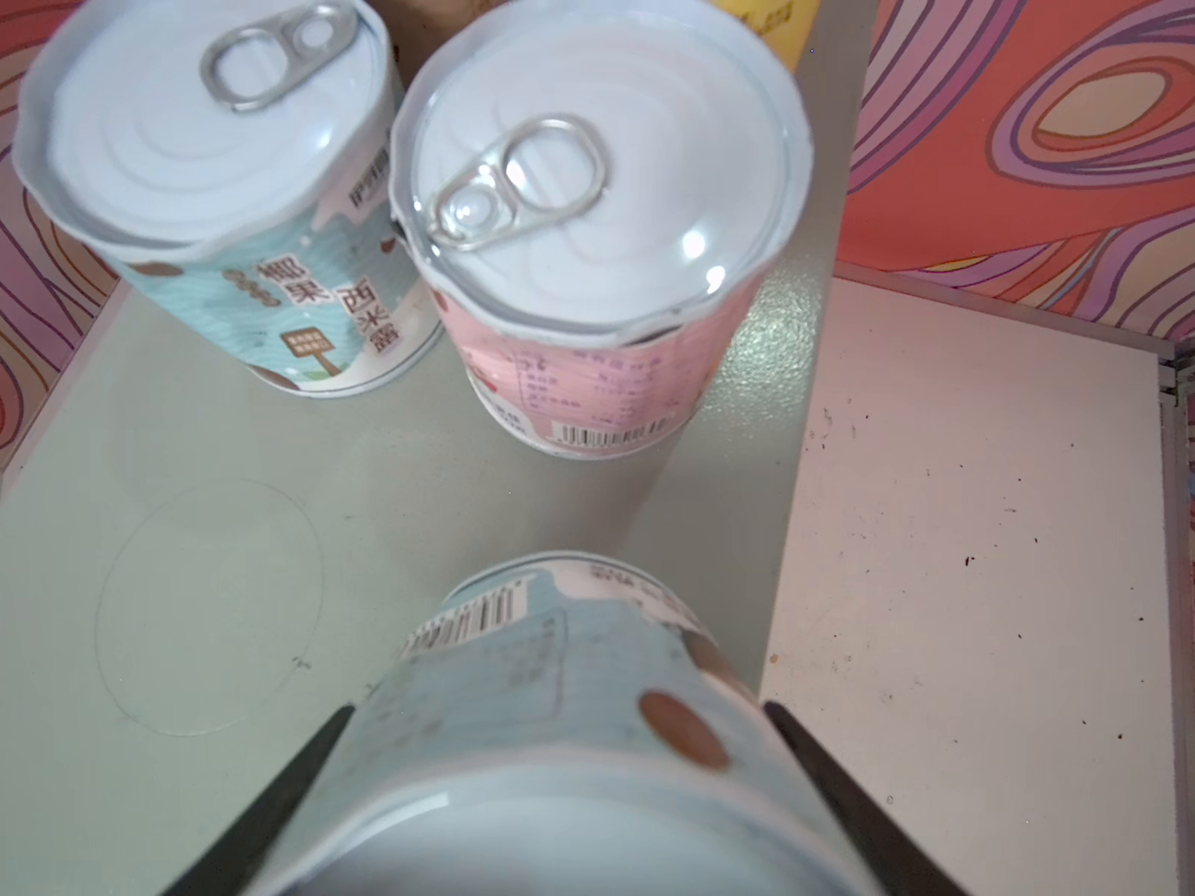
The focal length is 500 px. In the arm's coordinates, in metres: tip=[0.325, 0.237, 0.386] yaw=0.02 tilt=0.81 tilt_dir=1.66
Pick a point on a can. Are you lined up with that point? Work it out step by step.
Can: at (203, 144)
Where the gripper would land if it went straight down: (572, 657)
Error right in the picture ~ -0.065 m
Error up in the picture ~ 0.102 m
Picture right, in the arm's axes = (cos(yaw), sin(yaw)) = (cos(0.02), sin(0.02)) = (1.000, 0.020)
Picture up, in the arm's axes = (-sin(yaw), cos(yaw)) = (-0.020, 1.000)
Move = error right * picture right + error up * picture up = -0.065 * (1.000, 0.020) + 0.102 * (-0.020, 1.000) = (-0.067, 0.101) m
Target = tip + move = (0.325, 0.237) + (-0.067, 0.101) = (0.258, 0.338) m
Distance to move = sqrt((-0.067)**2 + 0.101**2) = 0.121 m
Lined up (within 0.02 m)? 0.121 >= 0.02, so no
